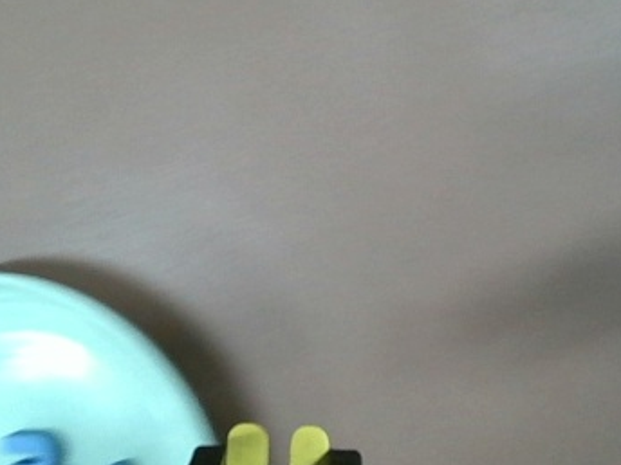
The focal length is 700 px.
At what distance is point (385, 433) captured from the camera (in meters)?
0.291

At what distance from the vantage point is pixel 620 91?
0.864ft

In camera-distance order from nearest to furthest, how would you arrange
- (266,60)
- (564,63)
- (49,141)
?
(564,63), (266,60), (49,141)

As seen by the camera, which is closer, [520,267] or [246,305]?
[520,267]

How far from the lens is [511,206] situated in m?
0.274

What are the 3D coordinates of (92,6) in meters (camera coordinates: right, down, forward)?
(-0.092, -0.096, 0.299)

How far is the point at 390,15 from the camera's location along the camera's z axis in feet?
0.908

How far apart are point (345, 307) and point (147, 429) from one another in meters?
0.104

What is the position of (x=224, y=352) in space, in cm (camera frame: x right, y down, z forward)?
(-3.7, 5.2, 30.1)

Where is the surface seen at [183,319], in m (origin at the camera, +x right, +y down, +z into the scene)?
(-0.055, 0.038, 0.304)

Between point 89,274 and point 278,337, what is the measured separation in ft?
0.293

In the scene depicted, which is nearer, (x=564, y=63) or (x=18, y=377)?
(x=564, y=63)

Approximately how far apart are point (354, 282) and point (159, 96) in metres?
0.113

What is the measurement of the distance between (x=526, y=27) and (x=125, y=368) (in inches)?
8.46

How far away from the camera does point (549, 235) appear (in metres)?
0.273

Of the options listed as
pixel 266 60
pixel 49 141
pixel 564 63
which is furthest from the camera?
pixel 49 141

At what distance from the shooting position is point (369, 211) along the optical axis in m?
0.285

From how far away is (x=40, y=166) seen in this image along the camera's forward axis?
0.310 metres

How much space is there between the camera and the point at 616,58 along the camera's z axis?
0.862ft

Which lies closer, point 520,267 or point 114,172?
point 520,267

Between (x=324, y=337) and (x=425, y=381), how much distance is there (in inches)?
1.78

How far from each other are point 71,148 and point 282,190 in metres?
0.096

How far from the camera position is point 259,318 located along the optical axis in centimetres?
29.7
